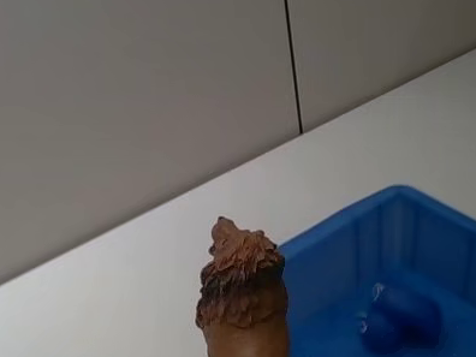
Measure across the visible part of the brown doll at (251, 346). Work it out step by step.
Physical size ≈ 2.8 cm
Edges: (208, 349), (288, 345)
Size in the image = √((288 - 208)² + (349 - 345)²) = 80 px
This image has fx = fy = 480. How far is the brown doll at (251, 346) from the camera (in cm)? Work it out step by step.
Distance from the camera = focal length · physical size / size in the image = 480 · 2.8 / 80 = 16.8 cm
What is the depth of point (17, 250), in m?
0.449
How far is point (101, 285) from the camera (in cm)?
41.0
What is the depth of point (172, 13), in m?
0.437
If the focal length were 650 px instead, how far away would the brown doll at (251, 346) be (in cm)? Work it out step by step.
Distance from the camera = focal length · physical size / size in the image = 650 · 2.8 / 80 = 22.7 cm
